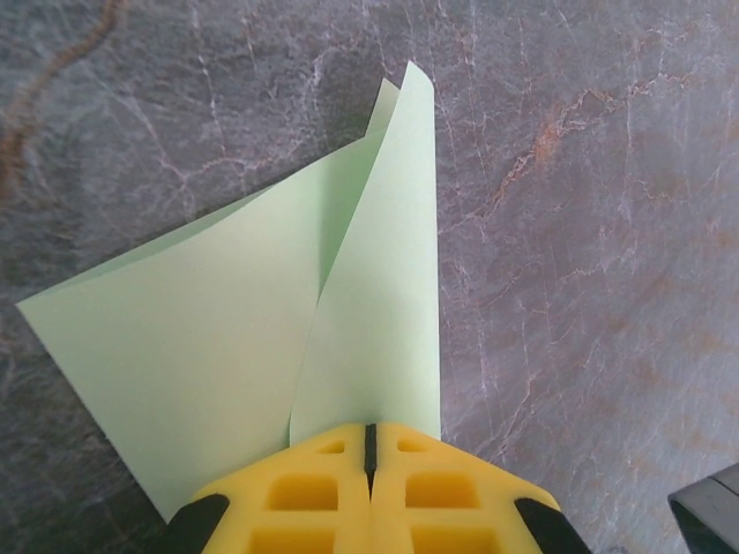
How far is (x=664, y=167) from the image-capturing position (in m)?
0.199

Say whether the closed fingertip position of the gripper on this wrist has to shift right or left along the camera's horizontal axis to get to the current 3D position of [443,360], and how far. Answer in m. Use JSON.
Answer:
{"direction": "right", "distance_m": 0.018}

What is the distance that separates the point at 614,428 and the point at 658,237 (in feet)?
0.291

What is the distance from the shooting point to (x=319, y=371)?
0.277 ft

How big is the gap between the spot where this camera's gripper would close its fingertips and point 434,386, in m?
0.023

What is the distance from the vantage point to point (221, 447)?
2.90 inches

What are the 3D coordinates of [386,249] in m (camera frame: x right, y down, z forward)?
(0.004, -0.006, 0.091)

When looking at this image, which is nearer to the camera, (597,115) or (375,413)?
(375,413)

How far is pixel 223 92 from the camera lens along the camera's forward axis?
68 mm

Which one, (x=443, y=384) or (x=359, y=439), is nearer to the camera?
(x=359, y=439)

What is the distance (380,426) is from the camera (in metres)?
0.088

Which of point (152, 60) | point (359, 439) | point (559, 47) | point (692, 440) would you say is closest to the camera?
point (152, 60)

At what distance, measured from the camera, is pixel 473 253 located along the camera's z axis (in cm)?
11.4

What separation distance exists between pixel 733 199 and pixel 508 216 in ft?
0.869

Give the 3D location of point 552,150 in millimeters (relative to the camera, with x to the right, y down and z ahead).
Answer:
(56, -38, 134)

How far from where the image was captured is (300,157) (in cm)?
7.8

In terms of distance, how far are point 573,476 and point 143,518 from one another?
0.525 feet

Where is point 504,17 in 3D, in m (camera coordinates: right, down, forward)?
(0.035, -0.064, 0.111)

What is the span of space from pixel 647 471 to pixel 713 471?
17.7 cm

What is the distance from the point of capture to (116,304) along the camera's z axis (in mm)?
62

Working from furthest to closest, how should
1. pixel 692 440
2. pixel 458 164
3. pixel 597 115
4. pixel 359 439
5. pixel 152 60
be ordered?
pixel 692 440
pixel 597 115
pixel 458 164
pixel 359 439
pixel 152 60

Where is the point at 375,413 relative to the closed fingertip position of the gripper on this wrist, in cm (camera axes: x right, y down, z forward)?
(0.1, -0.6, 0.1)

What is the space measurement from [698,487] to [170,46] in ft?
0.425

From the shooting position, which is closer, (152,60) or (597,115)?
(152,60)

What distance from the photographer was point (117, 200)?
0.199 feet

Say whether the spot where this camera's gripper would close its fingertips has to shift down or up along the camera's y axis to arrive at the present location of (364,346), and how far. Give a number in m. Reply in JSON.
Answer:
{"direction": "up", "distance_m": 0.021}

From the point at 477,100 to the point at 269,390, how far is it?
0.081 metres
